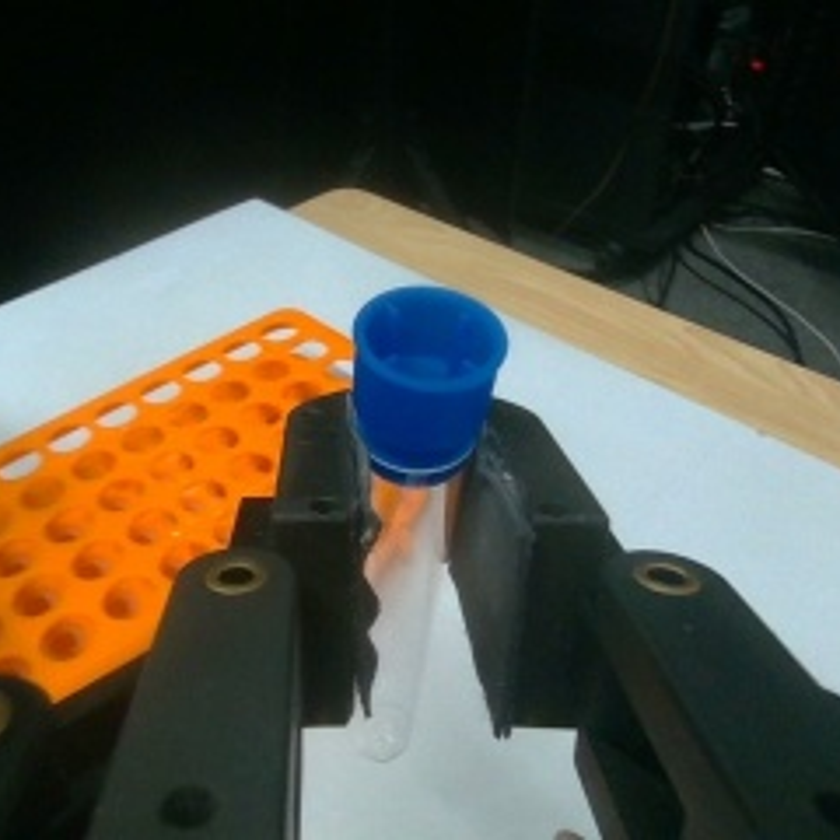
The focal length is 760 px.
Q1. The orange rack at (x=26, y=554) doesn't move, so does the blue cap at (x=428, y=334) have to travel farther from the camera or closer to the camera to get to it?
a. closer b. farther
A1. b.

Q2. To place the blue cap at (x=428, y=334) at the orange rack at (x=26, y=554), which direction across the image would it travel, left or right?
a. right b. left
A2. b.

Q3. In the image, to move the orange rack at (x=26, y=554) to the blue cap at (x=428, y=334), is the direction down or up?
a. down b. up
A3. b.

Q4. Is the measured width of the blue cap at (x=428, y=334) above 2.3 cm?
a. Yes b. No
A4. b.

